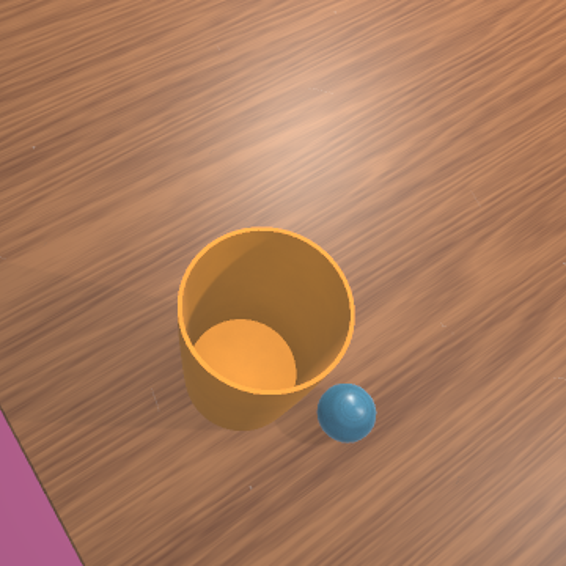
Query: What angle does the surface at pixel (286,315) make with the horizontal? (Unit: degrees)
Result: 88
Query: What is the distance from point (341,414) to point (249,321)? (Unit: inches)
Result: 4.1
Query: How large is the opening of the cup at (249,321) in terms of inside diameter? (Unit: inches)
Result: 3.6
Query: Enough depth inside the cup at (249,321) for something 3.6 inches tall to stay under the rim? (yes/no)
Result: yes
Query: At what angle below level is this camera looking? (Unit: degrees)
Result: 65
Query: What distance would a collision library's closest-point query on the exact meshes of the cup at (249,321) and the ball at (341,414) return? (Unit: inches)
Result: 0.6
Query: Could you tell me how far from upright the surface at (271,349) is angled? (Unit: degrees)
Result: 90
